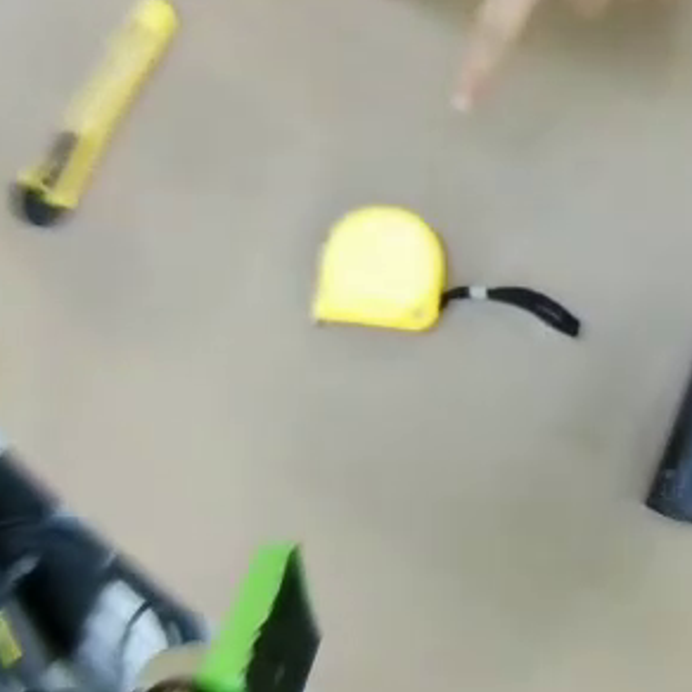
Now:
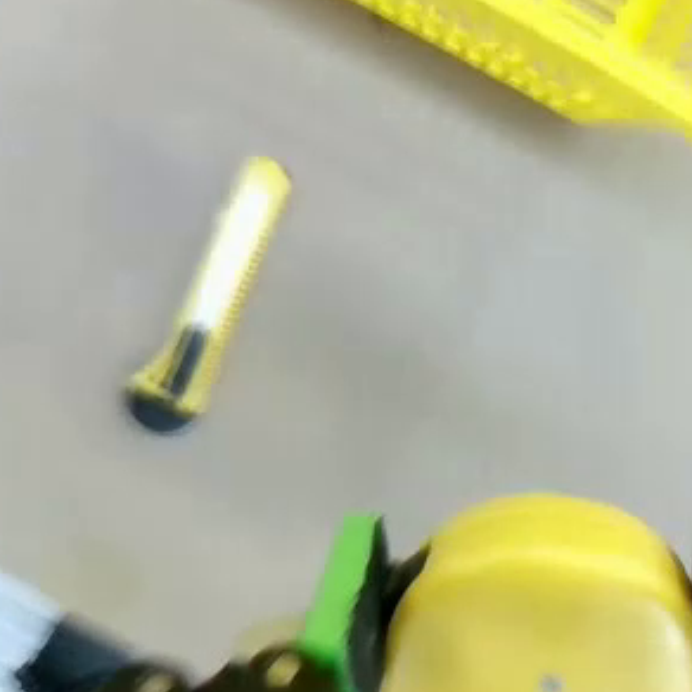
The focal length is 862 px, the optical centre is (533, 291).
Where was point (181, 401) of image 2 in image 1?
[53, 194]
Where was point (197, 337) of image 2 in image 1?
[72, 138]
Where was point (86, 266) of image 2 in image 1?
[19, 85]
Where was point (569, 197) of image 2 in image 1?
[421, 36]
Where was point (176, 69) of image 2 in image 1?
out of view
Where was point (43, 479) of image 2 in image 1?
out of view
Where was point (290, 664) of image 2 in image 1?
on the gripper
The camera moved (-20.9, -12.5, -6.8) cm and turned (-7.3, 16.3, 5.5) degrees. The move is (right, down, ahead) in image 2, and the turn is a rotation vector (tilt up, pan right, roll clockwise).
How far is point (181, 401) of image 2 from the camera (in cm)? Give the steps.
Same point in image 1: (53, 194)
Lens distortion: too large to triangulate
Depth ≈ 39.4 cm
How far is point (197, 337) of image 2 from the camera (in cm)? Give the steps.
Same point in image 1: (72, 138)
Lens distortion: too large to triangulate
Depth ≈ 39.6 cm
